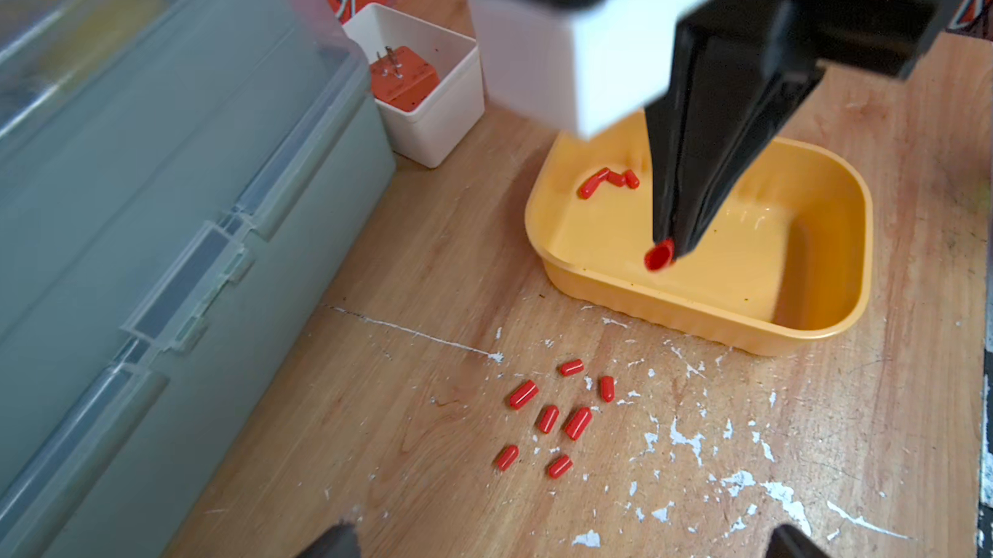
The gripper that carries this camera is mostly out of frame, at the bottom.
Input: How far vertically does the small white bin at (424, 132) sit from the gripper's forward line, in the gripper's own frame?
Output: 5.1 centimeters up
Input: Tell me the along-axis distance from the gripper's tips to the small white bin at (424, 132).
Output: 34.4 centimeters
Input: To get my fingers lined up with the small white bin at (424, 132), which way and how far do I move sideways?
Output: 12.1 centimeters to the left
